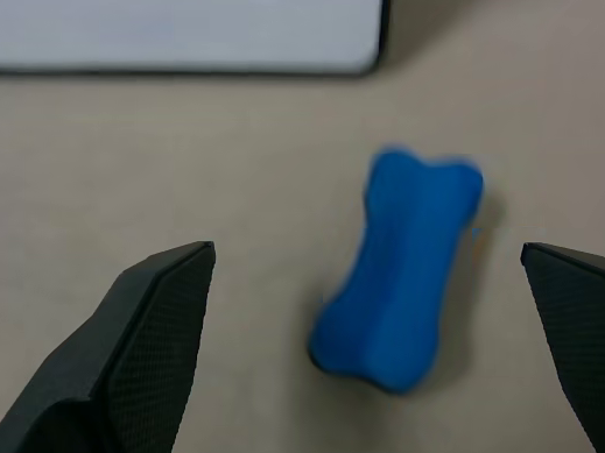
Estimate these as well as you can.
(1) Which is nearer to us in this shot, pixel 100,250 or pixel 577,346?
Solution: pixel 577,346
(2) How far is it from pixel 167,393 over to pixel 157,330? I need it in centimetres.
Solution: 1.2
(3) Point to a blue eraser, then give the depth in centimetres.
Solution: 400,267, 13.2 cm
